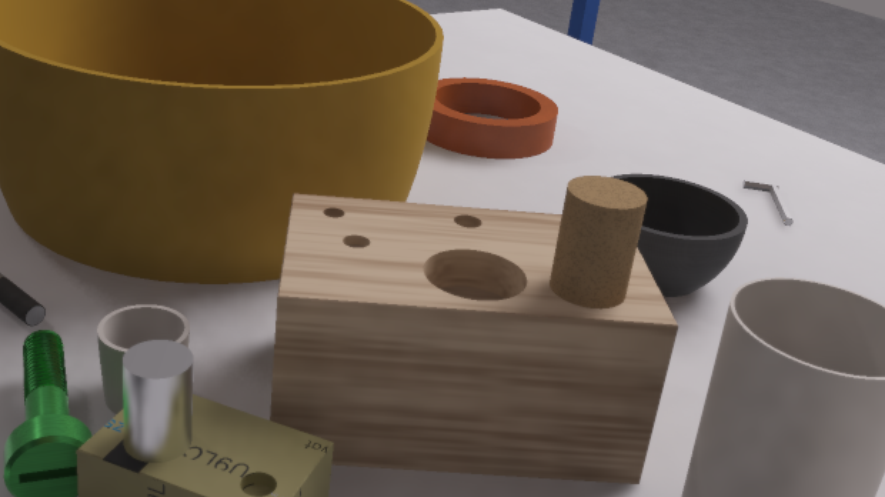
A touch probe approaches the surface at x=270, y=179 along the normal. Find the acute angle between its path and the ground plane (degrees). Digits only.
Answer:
4
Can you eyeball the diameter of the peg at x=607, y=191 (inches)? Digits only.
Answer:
1.1
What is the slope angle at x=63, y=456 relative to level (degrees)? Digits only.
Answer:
90
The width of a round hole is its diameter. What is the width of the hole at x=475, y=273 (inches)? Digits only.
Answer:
1.6
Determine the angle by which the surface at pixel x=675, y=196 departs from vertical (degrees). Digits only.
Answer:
6
